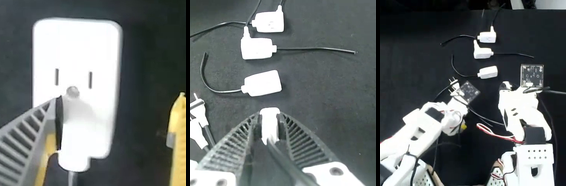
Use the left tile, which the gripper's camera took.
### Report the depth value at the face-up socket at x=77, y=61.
Approx. 5.0 inches

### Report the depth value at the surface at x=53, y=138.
Approx. 4.6 inches

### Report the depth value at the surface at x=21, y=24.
Approx. 5.1 inches

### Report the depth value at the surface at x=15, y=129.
Approx. 4.2 inches

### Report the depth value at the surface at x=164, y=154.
Approx. 5.7 inches

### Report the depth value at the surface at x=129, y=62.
Approx. 5.3 inches

